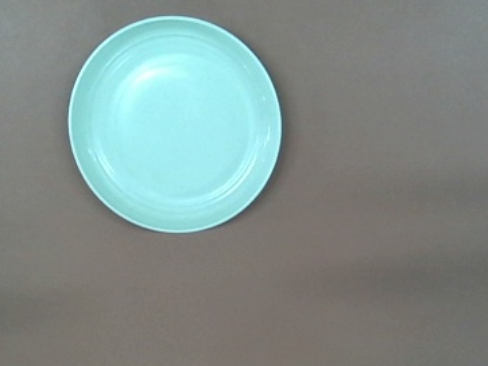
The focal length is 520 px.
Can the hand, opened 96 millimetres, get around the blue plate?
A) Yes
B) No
B

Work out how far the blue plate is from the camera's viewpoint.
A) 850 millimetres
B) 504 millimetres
B

